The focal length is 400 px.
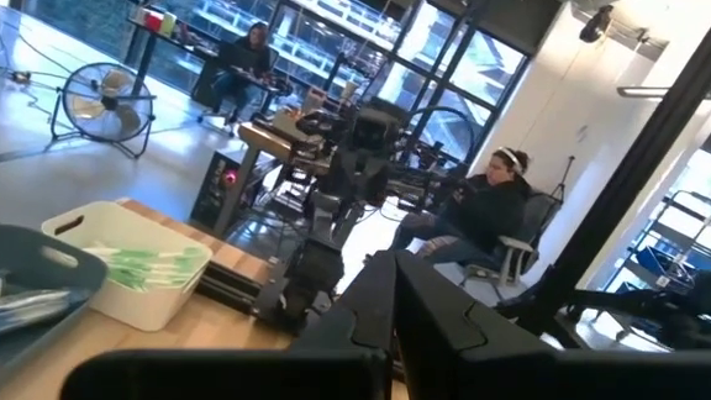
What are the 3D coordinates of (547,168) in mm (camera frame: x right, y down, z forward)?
(2050, -336, 4220)

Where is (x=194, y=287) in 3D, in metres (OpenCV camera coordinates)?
(-0.251, 0.135, 0.624)

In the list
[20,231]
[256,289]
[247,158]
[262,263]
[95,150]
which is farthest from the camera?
[95,150]

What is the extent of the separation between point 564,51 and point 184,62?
13.279 ft

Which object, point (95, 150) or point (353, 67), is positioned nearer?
point (95, 150)

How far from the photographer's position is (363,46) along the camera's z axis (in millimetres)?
4218

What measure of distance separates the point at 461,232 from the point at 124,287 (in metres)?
2.431

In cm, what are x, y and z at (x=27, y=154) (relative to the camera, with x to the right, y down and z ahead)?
(-207.8, -28.6, 253.9)

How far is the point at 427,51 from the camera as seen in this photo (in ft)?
13.697

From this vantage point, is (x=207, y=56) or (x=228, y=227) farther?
(x=207, y=56)

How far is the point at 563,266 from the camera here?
1.999 ft

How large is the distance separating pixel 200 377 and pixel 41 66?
5.067 metres

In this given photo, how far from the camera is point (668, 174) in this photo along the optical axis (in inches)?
150.39

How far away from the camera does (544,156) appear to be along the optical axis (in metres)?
4.216

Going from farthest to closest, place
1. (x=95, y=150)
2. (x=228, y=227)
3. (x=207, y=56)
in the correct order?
(x=207, y=56) → (x=95, y=150) → (x=228, y=227)

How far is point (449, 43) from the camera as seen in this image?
412.8 centimetres

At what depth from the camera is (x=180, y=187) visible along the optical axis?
3101 mm

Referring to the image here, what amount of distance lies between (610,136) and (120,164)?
4.503m

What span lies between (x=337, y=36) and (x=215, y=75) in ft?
4.579

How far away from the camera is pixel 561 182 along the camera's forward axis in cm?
419.3

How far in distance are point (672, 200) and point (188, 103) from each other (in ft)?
17.147

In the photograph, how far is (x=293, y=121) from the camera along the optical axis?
2.043 metres

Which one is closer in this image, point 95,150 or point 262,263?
point 262,263
